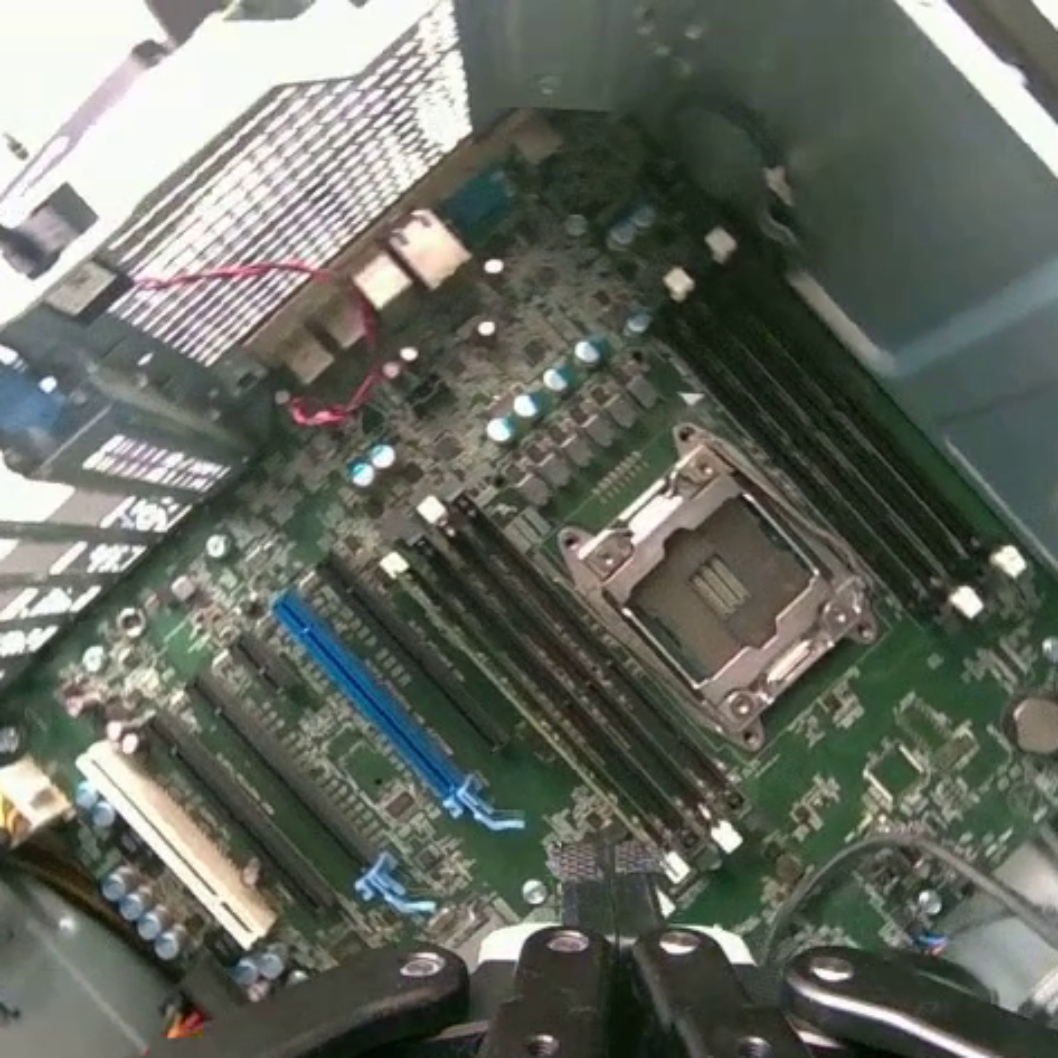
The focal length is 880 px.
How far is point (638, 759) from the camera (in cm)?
30.9
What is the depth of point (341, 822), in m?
0.304
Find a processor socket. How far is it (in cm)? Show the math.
Position in the image: (732, 591)
Opposite edges: (642, 495), (806, 670)
Size in the image = sqrt((806 - 642)**2 + (670 - 495)**2) = 240 px
Real size ~ 8.4 cm
Distance = focal length * real size / size in the image = 880 * 8.4 / 240 = 30.8 cm
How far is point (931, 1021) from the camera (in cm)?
8.3
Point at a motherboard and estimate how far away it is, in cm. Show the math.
Position in the image: (629, 571)
Opposite edges: (211, 958), (879, 387)
Size in the image = sqrt((879 - 211)**2 + (958 - 387)**2) = 879 px
Real size ~ 31.0 cm
Distance = focal length * real size / size in the image = 880 * 31.0 / 879 = 31.0 cm
